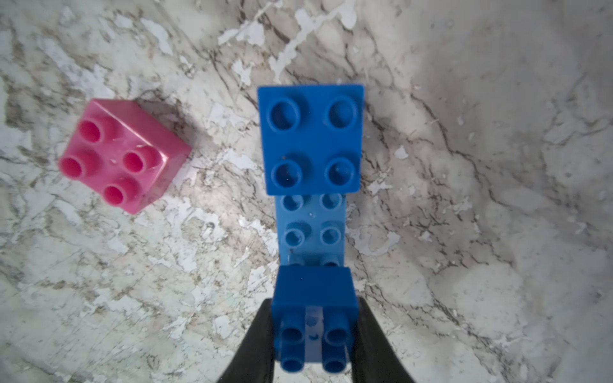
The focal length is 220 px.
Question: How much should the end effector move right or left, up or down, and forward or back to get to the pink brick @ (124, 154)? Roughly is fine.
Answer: 7 cm left, 6 cm up and 1 cm forward

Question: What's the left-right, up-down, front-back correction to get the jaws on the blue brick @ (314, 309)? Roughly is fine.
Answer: 0 cm right, 2 cm up and 1 cm back

